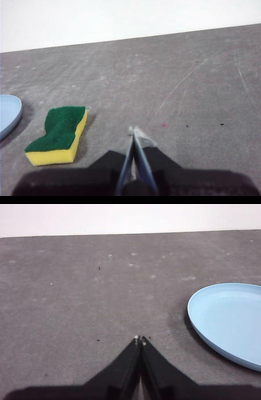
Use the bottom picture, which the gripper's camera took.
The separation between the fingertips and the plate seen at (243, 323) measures 261 millimetres.
